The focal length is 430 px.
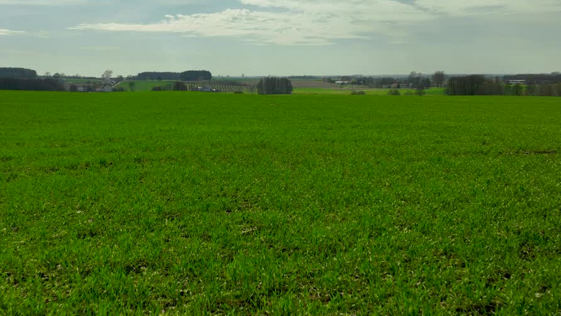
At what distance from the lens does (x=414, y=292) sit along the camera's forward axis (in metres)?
6.68

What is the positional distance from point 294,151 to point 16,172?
11.9 metres

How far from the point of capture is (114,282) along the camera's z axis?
668 centimetres

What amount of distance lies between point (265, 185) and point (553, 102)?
80.8 metres

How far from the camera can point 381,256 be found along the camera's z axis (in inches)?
316

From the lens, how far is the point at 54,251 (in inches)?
308

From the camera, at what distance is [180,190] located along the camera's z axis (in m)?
12.9

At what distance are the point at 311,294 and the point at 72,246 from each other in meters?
4.77

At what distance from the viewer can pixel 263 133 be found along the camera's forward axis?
28.5m

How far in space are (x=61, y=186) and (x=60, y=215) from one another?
3.30 meters

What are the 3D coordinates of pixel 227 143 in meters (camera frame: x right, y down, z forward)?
(-2.95, -0.82, 23.50)

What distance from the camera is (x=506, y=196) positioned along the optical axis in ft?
41.0

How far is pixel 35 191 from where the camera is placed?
1224 centimetres

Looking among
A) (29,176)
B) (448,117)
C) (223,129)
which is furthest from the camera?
(448,117)

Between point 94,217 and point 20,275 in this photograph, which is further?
point 94,217

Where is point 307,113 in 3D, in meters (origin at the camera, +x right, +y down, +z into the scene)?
(2.95, -4.92, 47.38)

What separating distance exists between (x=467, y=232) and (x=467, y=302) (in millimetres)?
3205

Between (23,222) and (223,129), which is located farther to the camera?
(223,129)

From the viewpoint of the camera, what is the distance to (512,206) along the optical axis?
11377 millimetres

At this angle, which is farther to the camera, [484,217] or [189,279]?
[484,217]

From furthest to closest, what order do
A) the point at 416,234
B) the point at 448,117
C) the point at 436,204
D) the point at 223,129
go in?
the point at 448,117 > the point at 223,129 > the point at 436,204 > the point at 416,234

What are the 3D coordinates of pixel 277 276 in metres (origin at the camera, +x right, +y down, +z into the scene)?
(-0.06, 1.96, 7.13)

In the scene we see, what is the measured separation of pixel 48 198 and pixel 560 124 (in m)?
39.0
